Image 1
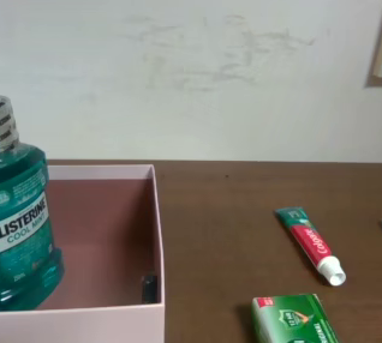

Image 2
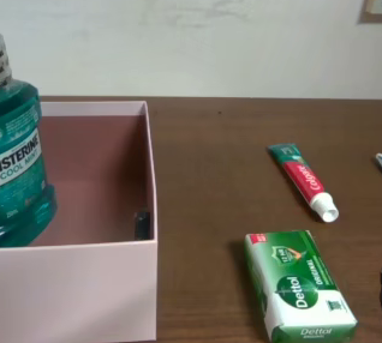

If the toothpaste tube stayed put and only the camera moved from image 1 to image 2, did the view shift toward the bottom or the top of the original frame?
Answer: the bottom
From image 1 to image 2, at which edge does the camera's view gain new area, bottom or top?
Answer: bottom
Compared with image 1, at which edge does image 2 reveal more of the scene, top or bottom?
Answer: bottom
